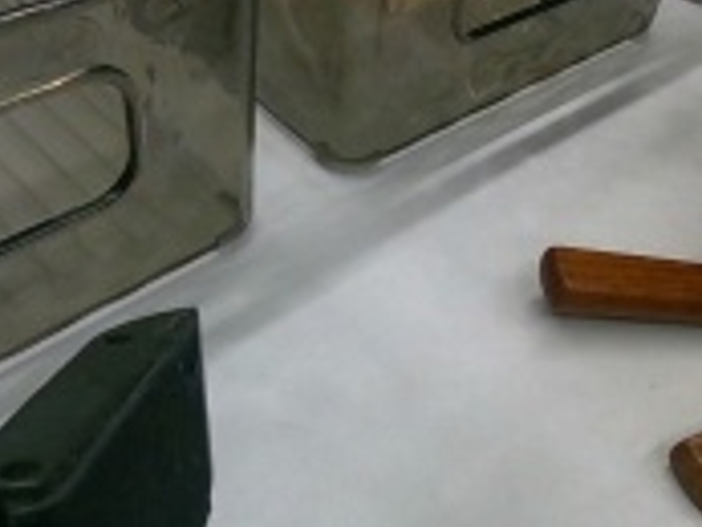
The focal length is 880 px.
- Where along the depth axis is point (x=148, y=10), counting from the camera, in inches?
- 6.3 in.
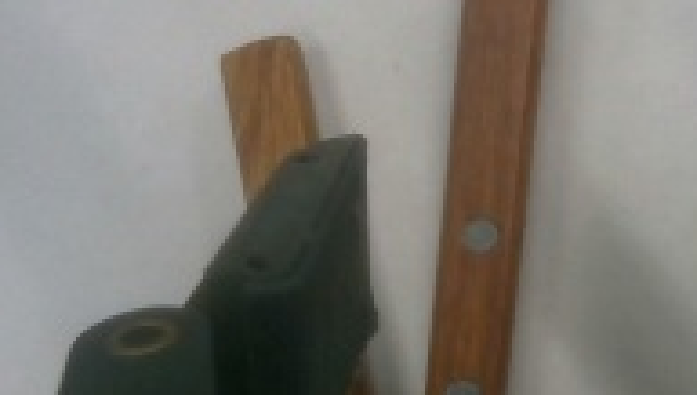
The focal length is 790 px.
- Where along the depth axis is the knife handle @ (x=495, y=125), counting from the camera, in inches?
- 5.5 in.
